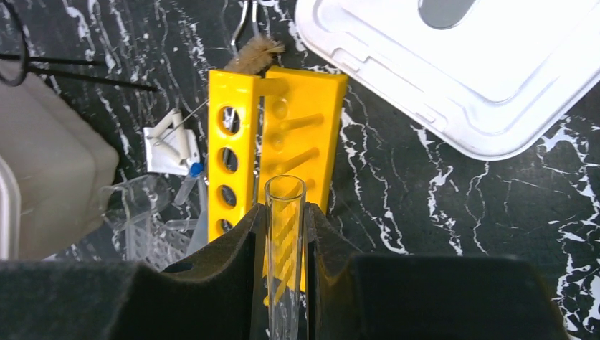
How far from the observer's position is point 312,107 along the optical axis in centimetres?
28.3

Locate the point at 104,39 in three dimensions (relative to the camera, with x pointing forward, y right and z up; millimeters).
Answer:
(402, -255, 170)

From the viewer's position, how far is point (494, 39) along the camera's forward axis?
0.687 feet

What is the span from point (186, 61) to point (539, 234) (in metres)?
0.378

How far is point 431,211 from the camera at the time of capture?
27.4 centimetres

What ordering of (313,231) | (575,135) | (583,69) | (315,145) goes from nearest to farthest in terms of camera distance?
(313,231)
(583,69)
(575,135)
(315,145)

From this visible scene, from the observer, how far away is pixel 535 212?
23.9 cm

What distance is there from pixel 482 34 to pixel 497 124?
6.3cm

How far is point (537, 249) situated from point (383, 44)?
0.204m

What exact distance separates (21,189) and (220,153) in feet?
0.817

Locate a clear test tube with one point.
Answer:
[284,190]

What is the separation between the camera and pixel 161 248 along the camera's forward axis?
0.465 m

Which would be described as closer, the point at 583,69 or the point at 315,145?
the point at 583,69

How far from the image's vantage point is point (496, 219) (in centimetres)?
25.3

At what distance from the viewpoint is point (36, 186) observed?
345mm

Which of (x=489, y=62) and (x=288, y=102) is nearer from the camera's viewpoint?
(x=489, y=62)

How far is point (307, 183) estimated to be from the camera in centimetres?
30.5

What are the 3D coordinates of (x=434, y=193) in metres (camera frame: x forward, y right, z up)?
(0.269, 0.117, -0.020)
